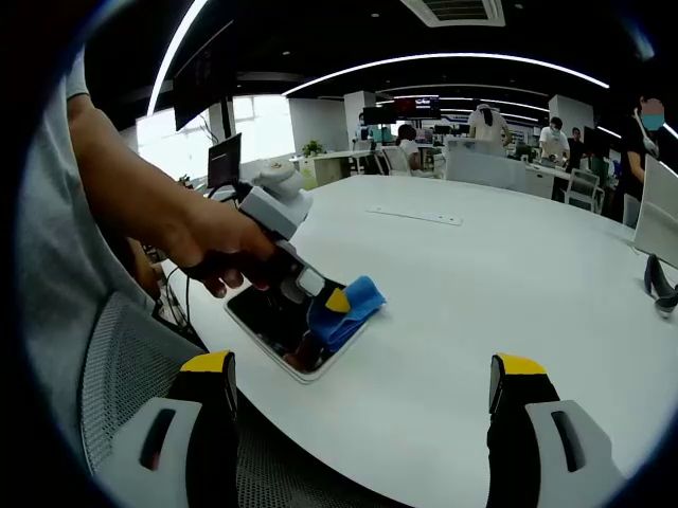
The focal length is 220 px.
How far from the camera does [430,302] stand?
0.309 m

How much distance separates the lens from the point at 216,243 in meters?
0.182

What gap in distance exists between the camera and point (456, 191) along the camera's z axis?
866 millimetres

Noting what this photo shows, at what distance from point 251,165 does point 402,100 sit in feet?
10.586

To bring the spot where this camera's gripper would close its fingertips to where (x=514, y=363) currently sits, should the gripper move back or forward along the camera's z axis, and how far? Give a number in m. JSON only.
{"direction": "back", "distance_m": 0.050}

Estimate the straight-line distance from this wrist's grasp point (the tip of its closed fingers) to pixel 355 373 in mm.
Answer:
119

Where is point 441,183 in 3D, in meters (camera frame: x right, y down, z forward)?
(0.455, -0.362, 0.994)

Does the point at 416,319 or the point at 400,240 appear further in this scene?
the point at 400,240

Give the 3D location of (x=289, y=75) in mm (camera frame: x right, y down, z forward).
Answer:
(-1284, -3949, 3539)

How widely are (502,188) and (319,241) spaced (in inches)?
39.50

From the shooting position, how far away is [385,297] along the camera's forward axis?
1.079 ft

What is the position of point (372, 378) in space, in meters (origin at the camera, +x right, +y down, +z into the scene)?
(0.025, 0.131, 0.214)

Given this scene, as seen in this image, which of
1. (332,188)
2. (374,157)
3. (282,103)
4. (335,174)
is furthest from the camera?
(282,103)

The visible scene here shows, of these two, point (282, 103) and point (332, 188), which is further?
point (282, 103)

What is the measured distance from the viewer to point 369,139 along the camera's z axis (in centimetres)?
348.2

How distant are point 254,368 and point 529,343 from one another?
1.155 ft

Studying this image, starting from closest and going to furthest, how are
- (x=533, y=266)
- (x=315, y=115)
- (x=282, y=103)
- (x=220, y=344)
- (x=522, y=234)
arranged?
(x=220, y=344) < (x=533, y=266) < (x=522, y=234) < (x=282, y=103) < (x=315, y=115)

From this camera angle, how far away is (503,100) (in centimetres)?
343.1

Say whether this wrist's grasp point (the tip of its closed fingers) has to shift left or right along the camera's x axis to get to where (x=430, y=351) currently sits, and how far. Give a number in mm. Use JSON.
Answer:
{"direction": "right", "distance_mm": 85}

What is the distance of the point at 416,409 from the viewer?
175 mm

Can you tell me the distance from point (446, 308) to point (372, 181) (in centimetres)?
93.3

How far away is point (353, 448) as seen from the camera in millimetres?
146

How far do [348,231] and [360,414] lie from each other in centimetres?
44.3

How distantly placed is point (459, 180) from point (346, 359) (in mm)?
1143

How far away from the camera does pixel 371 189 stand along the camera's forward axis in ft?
3.056

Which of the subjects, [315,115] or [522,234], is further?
[315,115]

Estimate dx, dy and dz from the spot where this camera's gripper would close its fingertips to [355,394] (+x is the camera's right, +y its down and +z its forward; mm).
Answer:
(-4, 86, 71)
